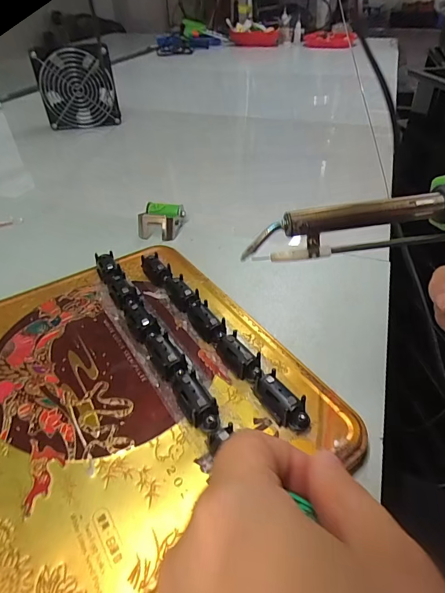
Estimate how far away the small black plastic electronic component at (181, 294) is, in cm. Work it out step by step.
Opposite edges: (168, 277), (192, 304)
Physical size ≈ 2.6 cm
Size in the image = √((192 − 168)² + (304 − 277)²) = 36 px
Focal length ≈ 380 px
Distance = focal length × physical size ÷ size in the image = 380 × 2.6 ÷ 36 = 27.4 cm
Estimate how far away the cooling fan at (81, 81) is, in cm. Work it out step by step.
Opposite edges: (68, 45), (84, 128)
Physical size ≈ 14.6 cm
Size in the image = √((84 − 68)² + (128 − 45)²) = 85 px
Distance = focal length × physical size ÷ size in the image = 380 × 14.6 ÷ 85 = 65.3 cm
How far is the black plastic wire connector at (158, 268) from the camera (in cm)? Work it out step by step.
Opposite edges: (141, 255), (167, 280)
Physical size ≈ 2.8 cm
Size in the image = √((167 − 141)² + (280 − 255)²) = 36 px
Distance = focal length × physical size ÷ size in the image = 380 × 2.8 ÷ 36 = 29.6 cm
